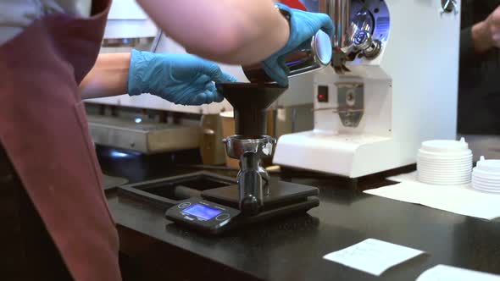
Query: What is the length of the digital scale located at (230, 211) at its widest or tallest, whichever is longer (millimeters)? Roughly is fine. Answer in a sentence.
Result: At its longest, the digital scale located at (230, 211) measures roughly 205 mm.
Query: How far is the blue latex glove located at (175, 77) to the white paper napkin located at (373, 256) (millimeters)? Roughly is fine. Answer in a sentence.
Result: A string stretched from the blue latex glove located at (175, 77) to the white paper napkin located at (373, 256) would measure 384 mm.
Query: How far away does the black dosing funnel located at (250, 105) sit from the point where this was shot (millimeters)? Roughly is fine. Answer in a sentence.
Result: The depth of the black dosing funnel located at (250, 105) is 1055 mm.
Query: Depth to the blue latex glove located at (175, 77), please. Use millimeters. Roughly is fine. Answer in a sentence.
Result: From where the picture was taken, the blue latex glove located at (175, 77) is about 1144 mm away.
Query: Quick one: depth of the digital scale located at (230, 211) (millimeters)? Roughly is fine. Answer in a sentence.
Result: Along the camera's viewing axis, the digital scale located at (230, 211) is 1065 mm out.
